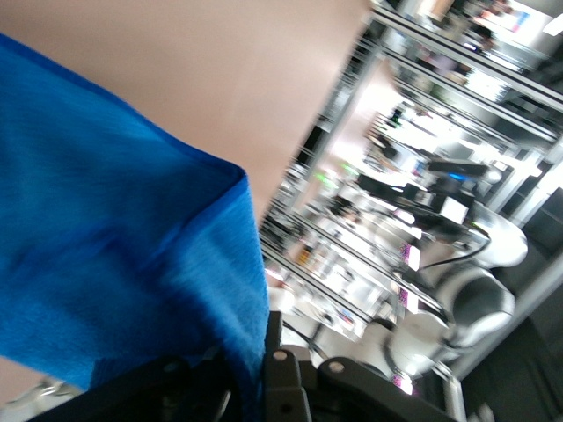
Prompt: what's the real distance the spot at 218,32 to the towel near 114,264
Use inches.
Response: 24.4 inches

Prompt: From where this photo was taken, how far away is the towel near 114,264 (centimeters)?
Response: 14.9 centimeters

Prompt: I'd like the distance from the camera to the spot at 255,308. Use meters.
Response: 0.138 meters

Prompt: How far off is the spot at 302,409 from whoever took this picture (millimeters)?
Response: 87 millimeters

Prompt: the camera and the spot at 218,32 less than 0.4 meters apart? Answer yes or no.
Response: no

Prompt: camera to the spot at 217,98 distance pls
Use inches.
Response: 30.2 inches

